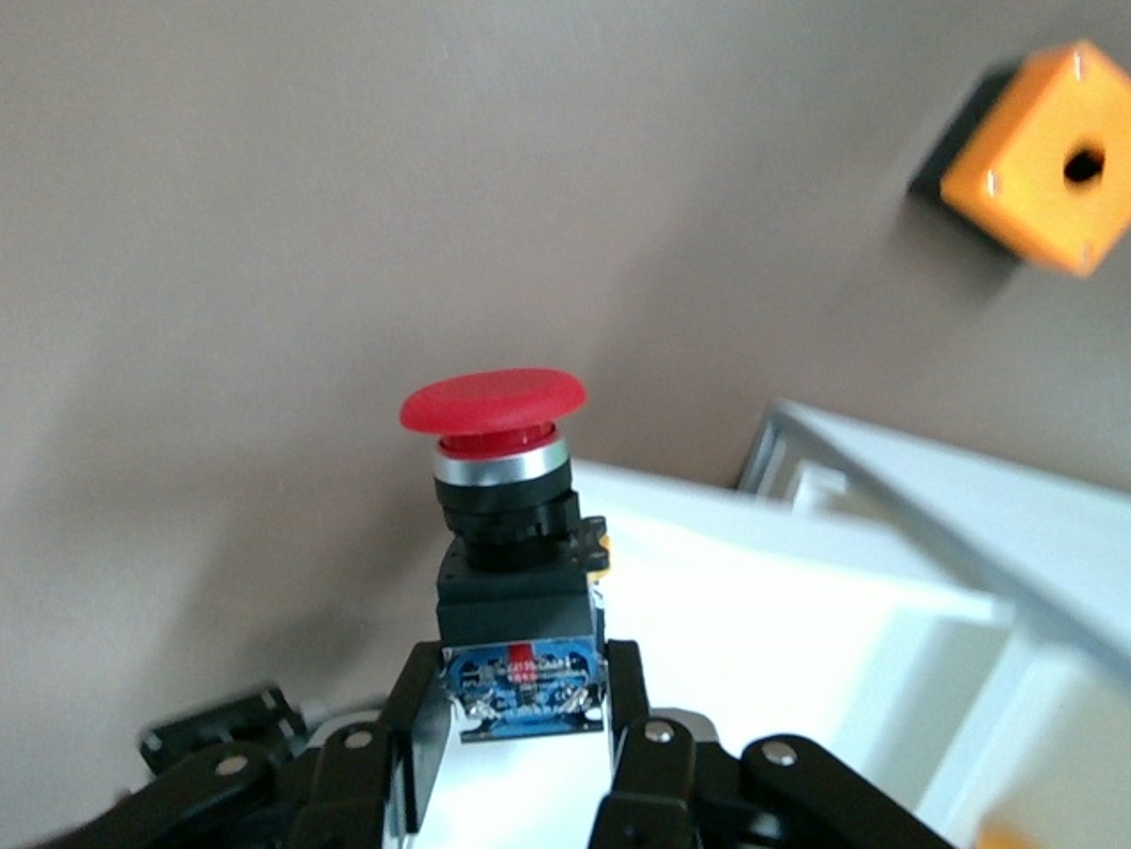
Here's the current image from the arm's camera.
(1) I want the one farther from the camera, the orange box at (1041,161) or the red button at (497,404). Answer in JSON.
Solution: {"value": "orange box"}
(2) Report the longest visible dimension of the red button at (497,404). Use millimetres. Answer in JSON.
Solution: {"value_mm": 39}
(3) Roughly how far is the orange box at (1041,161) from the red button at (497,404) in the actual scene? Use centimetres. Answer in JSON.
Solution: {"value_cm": 32.1}
